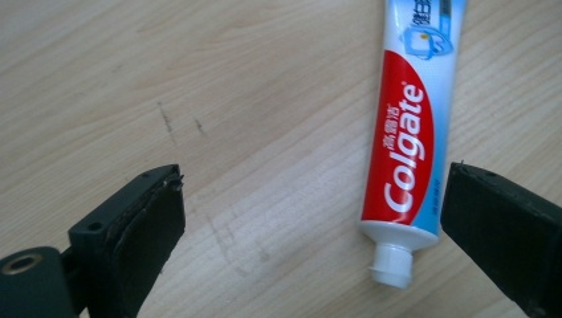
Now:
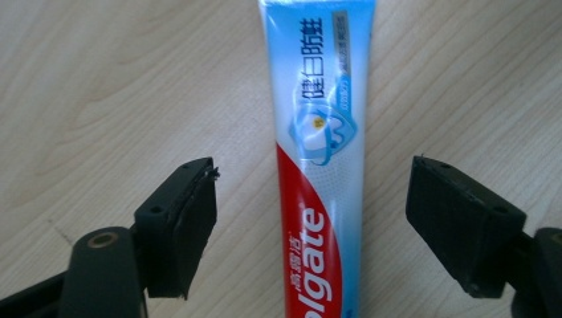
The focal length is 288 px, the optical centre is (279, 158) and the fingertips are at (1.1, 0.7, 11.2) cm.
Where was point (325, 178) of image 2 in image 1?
[426, 68]
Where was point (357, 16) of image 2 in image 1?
out of view
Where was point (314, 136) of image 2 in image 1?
[420, 42]
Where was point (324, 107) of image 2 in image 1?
[429, 29]
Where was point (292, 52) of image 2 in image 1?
out of view
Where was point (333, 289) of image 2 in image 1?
[426, 150]
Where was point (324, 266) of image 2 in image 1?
[419, 130]
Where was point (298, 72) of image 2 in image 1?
[411, 8]
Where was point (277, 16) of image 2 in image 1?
out of view
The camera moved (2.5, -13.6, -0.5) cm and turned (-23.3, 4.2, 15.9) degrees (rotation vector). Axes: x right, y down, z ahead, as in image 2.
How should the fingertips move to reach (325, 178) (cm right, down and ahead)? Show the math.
Same point in image 1: (426, 68)
Lens distortion: small
Corrected for the turn = (426, 68) rotated by (23.3, -4.2, -15.9) degrees = (382, -130)
Parallax in y = -130 - 178 = -308 px
Pixels from centre = -130 - 158 = -288 px
Depth = (focal length × move down - pixels from centre × move ahead) / parallax = (288 × (-13.6) - (-288) × (-0.5)) / (-308) = (-3916.8 - 144) / (-308) = -4060.8 / (-308) = 13.2 cm
Right of the camera = (x - centre x) × depth / focal length = (325 - 279) × 13.2 / 288 = 2.1 cm
Down from the camera = (y - centre y) × depth / focal length = (178 - 158) × 13.2 / 288 = 0.9 cm
Offset = (right, down, depth) - fingertips = (2.1, 0.9, 13.2) - (1.1, 0.7, 11.2) = (1.0, 0.2, 2.0) cm
Between the fingers? no
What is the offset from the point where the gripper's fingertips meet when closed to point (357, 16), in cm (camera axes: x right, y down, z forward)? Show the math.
Same point in image 1: out of view, so can't triangulate
Depth ≈ 13.7 cm
Right of the camera = (x - centre x) × depth / focal length = (357 - 279) × 13.7 / 288 = 3.7 cm
Down from the camera = (y - centre y) × depth / focal length = (16 - 158) × 13.7 / 288 = -6.8 cm
Offset = (right, down, depth) - fingertips = (3.7, -6.8, 13.7) - (1.1, 0.7, 11.2) = (2.6, -7.5, 2.5) cm
Between the fingers? no
